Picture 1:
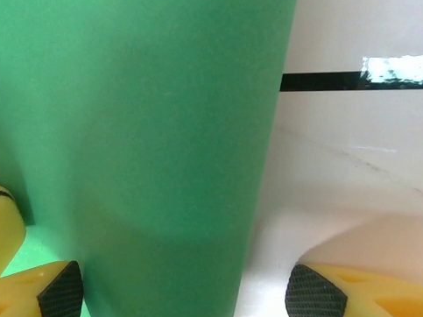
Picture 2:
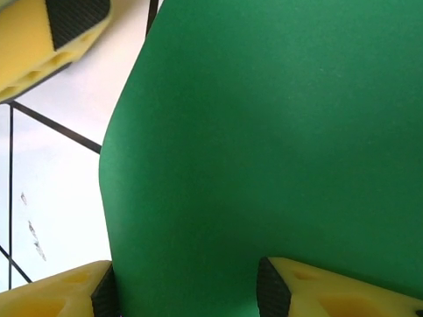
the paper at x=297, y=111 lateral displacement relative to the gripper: right by 25 mm
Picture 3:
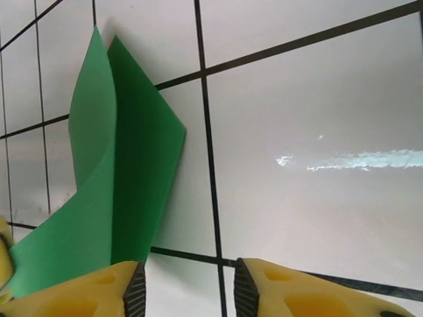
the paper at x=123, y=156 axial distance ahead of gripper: 142 mm
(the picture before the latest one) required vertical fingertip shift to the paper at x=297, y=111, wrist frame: up by 44 mm
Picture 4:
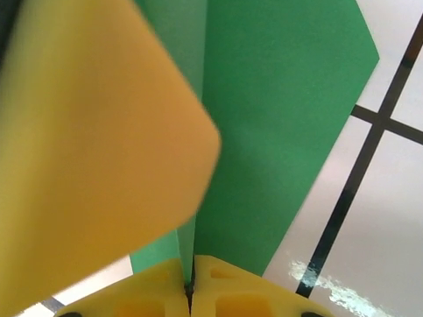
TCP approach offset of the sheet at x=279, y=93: 40 mm
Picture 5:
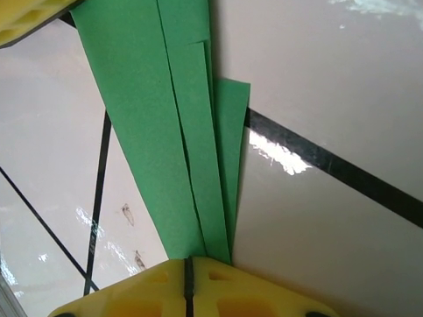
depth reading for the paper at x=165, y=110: 86 mm
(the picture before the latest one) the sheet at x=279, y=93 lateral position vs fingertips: right by 29 mm
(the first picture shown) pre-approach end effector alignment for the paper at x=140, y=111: left by 11 mm and up by 46 mm
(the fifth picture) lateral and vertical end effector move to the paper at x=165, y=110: left by 6 mm and up by 43 mm
